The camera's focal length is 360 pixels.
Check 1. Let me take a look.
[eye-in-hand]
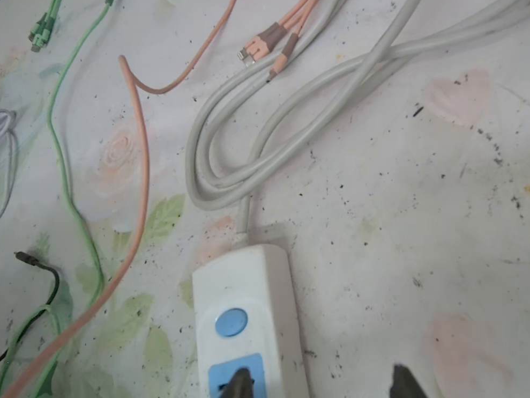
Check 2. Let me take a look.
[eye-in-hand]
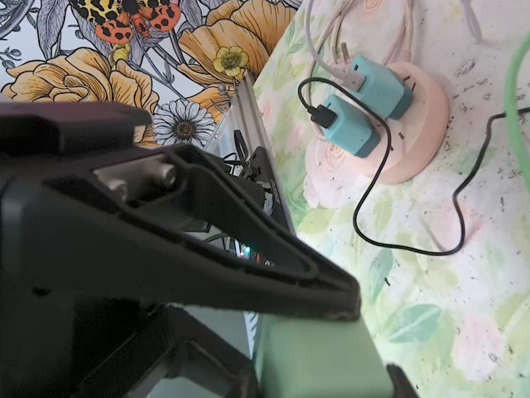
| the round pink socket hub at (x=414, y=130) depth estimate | 0.272 metres |
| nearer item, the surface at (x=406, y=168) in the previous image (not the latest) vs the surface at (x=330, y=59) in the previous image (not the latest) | The surface at (x=406, y=168) in the previous image (not the latest) |
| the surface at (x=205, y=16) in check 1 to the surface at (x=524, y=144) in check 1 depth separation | 0.167 metres |
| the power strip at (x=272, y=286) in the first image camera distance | 0.195 metres |
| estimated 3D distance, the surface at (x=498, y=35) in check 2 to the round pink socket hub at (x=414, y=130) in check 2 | 0.097 metres |
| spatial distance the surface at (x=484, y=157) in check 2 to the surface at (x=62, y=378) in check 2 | 0.265 metres |
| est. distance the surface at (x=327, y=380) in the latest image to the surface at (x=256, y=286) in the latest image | 0.026 metres |
